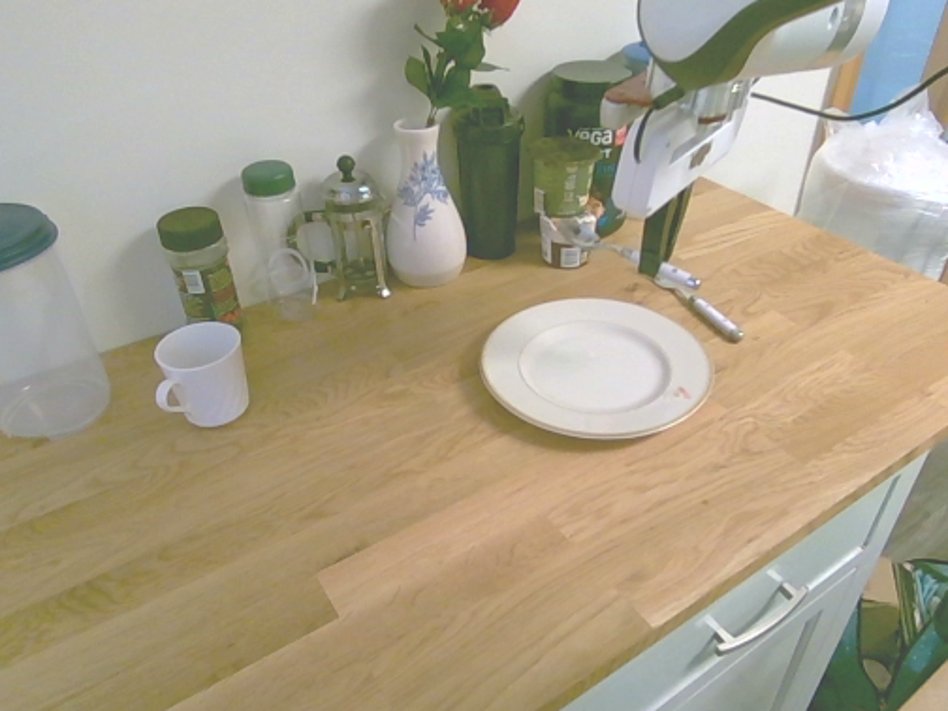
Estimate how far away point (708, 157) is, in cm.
70.3
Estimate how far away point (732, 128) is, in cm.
72.5
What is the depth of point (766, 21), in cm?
44.3
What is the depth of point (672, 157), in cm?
63.6
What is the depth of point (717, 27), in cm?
46.3
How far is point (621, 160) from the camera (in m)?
0.624
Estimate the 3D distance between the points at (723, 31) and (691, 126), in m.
0.176
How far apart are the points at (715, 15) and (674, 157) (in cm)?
18.0
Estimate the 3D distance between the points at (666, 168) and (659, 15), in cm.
16.1
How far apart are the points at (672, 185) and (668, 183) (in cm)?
1.1
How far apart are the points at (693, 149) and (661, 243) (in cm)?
10.3
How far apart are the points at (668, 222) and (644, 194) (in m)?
0.101
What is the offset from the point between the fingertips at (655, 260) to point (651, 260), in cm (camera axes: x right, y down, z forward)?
-0.6, 0.1, -1.0
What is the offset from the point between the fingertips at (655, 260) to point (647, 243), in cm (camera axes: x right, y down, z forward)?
-1.2, -1.4, -2.0
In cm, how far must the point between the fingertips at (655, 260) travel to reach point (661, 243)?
3.4
